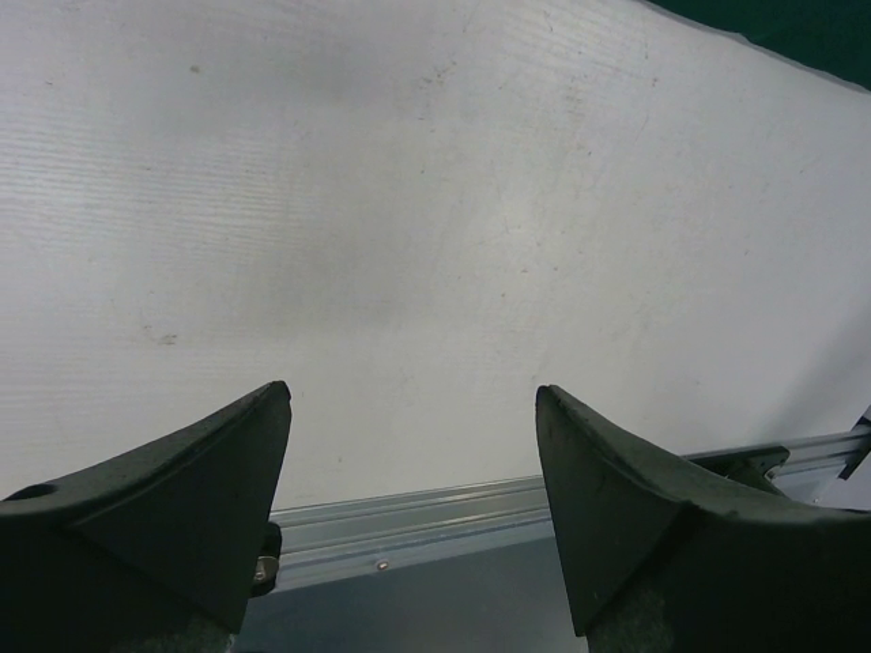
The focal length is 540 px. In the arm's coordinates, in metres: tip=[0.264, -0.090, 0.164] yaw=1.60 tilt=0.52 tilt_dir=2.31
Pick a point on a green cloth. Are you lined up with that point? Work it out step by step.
Green cloth: pixel (824, 34)
Going straight down, the gripper lands at: (306, 221)
Error right in the image ≈ 0.298 m
Error up in the image ≈ 0.080 m
Image right, in the arm's axes = (cos(yaw), sin(yaw)) = (cos(1.60), sin(1.60)) = (-0.029, 1.000)
Image up, in the arm's axes = (-sin(yaw), cos(yaw)) = (-1.000, -0.029)
Move = error right × image right + error up × image up = 0.298 × (-0.029, 1.000) + 0.080 × (-1.000, -0.029) = (-0.089, 0.296) m
Target = tip + move = (0.264, -0.090) + (-0.089, 0.296) = (0.175, 0.206) m
Distance to move = √((-0.089)² + 0.296²) = 0.309 m
Lined up (within 0.02 m)? 0.309 ≥ 0.02, so no
